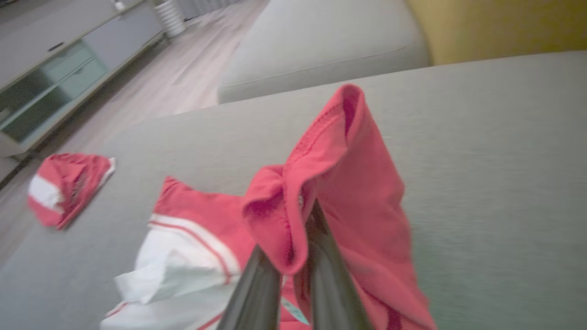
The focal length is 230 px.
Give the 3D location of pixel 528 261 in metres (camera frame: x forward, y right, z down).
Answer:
(0.158, 0.173, 0.058)

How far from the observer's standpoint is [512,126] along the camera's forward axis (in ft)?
0.747

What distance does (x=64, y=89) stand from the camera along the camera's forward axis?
1.679 m

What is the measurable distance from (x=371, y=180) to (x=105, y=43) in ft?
9.337

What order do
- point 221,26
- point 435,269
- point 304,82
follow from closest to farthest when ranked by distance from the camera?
point 435,269 → point 304,82 → point 221,26

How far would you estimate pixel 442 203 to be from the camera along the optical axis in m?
0.199

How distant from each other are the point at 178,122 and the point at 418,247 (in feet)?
1.587

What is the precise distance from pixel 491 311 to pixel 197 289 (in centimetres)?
22.5

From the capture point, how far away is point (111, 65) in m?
2.030

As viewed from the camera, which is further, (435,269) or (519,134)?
(519,134)

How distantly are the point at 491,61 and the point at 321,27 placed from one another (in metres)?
0.420

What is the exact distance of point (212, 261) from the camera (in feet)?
0.684

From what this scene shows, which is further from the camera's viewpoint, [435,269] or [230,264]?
[230,264]

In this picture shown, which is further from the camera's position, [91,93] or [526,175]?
[91,93]

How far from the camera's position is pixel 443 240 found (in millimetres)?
182

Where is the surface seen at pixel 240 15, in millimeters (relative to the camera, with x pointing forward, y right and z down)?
(2593, -616, -1962)

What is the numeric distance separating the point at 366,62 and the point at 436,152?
1.196ft

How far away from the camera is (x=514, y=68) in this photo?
29.2cm

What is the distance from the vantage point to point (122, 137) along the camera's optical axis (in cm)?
52.3

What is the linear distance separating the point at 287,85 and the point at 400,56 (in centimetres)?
26.4

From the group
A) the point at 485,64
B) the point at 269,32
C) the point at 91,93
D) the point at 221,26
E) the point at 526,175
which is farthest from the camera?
the point at 221,26

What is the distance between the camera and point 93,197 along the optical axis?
1.259 feet

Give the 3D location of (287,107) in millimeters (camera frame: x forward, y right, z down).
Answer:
(372, -11, -125)
